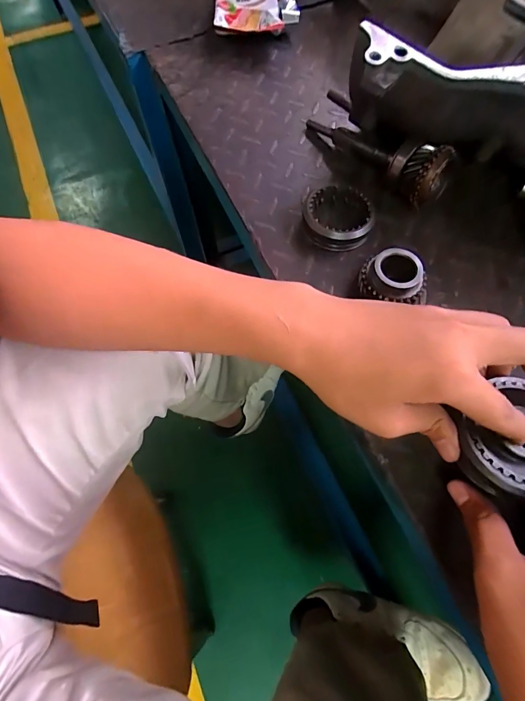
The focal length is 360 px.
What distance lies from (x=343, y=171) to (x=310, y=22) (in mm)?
283

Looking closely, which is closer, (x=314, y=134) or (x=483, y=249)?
(x=483, y=249)

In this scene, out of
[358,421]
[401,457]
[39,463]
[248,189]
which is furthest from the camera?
[248,189]

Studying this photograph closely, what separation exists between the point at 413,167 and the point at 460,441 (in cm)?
25.1

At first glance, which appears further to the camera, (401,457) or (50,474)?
(50,474)

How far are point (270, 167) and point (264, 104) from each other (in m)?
0.110

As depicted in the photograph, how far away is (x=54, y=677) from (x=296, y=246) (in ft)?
1.516

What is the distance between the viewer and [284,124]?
42.8 cm

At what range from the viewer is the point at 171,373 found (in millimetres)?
333

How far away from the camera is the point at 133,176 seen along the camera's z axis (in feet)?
4.662

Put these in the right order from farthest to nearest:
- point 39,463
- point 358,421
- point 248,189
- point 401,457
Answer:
point 248,189 → point 39,463 → point 401,457 → point 358,421

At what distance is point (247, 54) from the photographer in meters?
0.464

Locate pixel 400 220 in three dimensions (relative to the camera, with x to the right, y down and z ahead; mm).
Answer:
(140, -132, 369)

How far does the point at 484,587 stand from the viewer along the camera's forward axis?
201 millimetres

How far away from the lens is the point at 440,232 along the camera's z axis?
37.1 centimetres

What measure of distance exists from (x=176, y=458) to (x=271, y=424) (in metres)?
0.253

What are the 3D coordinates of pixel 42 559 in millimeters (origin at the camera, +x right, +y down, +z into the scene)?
(-228, 216, 378)

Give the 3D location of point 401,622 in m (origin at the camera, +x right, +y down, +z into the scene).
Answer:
(0.206, 0.403, 0.540)

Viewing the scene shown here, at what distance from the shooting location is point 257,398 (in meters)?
0.695

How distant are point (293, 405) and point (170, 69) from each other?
676 mm

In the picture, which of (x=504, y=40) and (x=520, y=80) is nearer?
(x=520, y=80)

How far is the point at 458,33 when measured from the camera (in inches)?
16.53

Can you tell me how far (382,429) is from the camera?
227 millimetres
